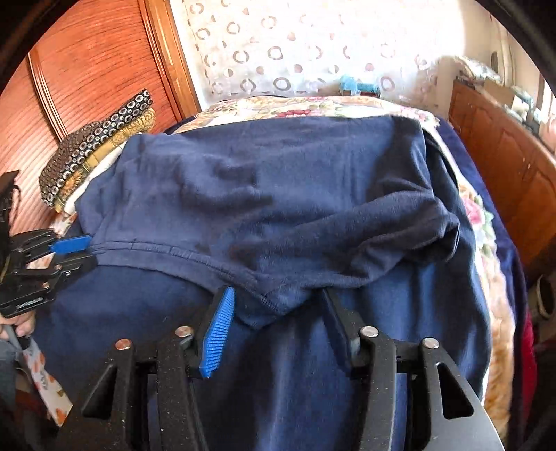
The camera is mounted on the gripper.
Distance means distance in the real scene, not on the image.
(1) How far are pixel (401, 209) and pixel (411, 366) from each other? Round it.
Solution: About 0.11m.
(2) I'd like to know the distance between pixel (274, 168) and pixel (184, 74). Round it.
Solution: About 2.28m.
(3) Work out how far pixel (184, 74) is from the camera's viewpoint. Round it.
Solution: About 1.57m.
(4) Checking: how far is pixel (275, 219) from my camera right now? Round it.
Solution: About 0.17m.
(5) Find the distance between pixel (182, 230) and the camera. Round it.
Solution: About 0.19m.
